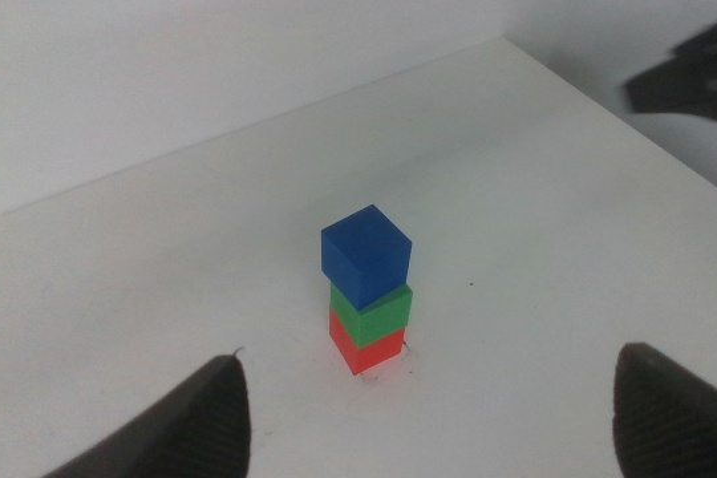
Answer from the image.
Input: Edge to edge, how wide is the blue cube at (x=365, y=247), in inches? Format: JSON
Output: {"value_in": 2.7}
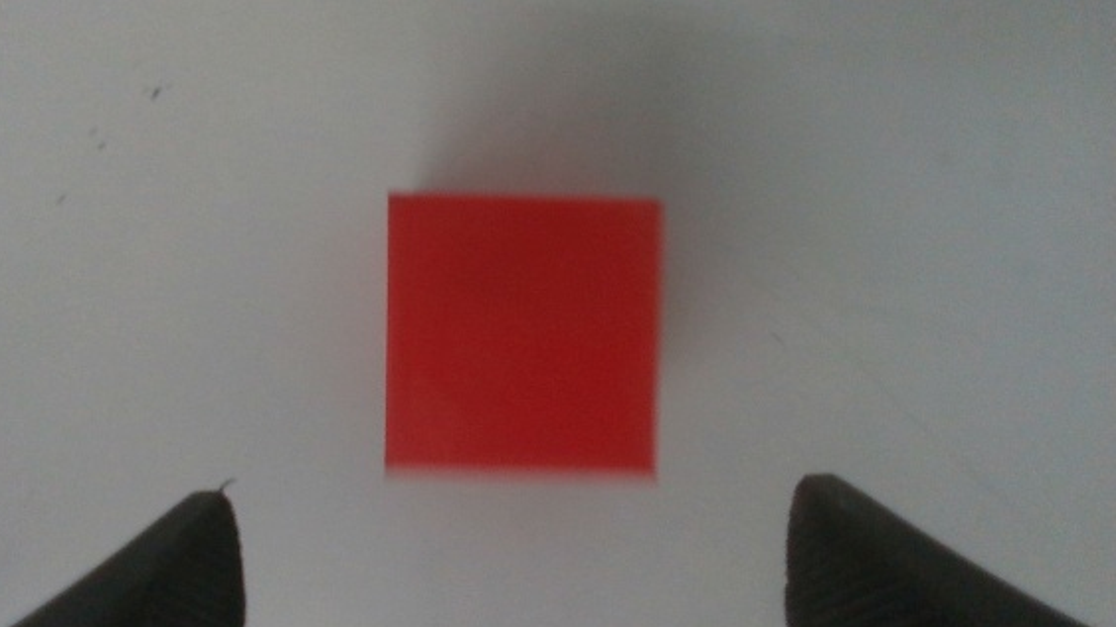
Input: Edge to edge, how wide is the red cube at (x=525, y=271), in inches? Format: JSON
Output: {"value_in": 1.9}
